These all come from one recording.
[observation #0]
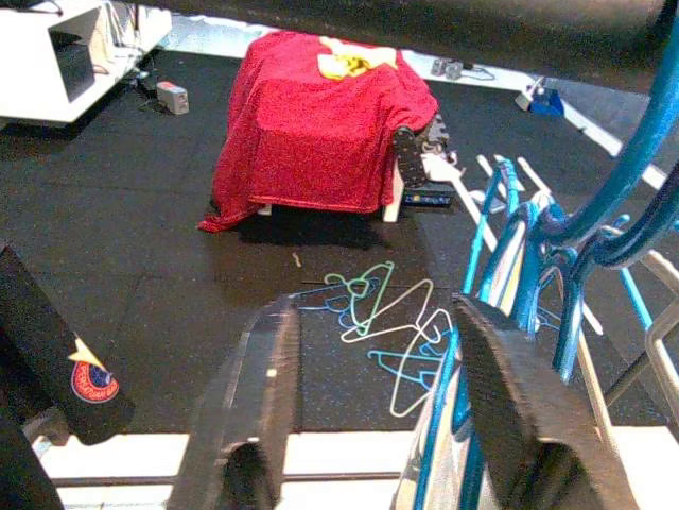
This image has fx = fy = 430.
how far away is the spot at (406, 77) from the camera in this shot 135.0 centimeters
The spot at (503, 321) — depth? 9.1 centimeters
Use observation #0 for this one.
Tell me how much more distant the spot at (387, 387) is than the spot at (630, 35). 95.4 centimeters
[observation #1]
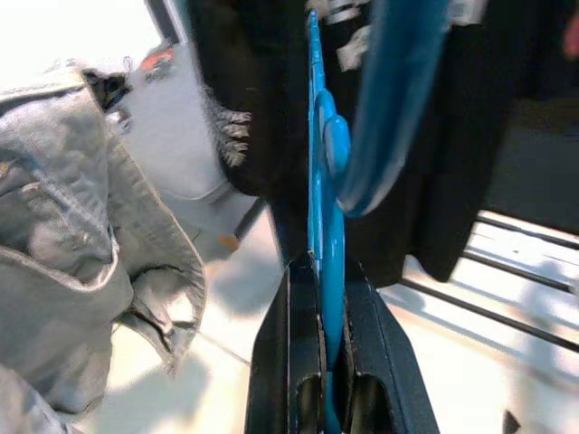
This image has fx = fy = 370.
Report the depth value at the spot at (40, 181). 19.1 centimeters
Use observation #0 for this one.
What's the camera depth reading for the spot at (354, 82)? 123.1 centimeters
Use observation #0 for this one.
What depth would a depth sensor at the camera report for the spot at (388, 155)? 117.7 centimeters
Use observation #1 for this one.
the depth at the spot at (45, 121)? 18.0 centimeters
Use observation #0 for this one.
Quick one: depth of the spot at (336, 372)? 104.1 centimeters
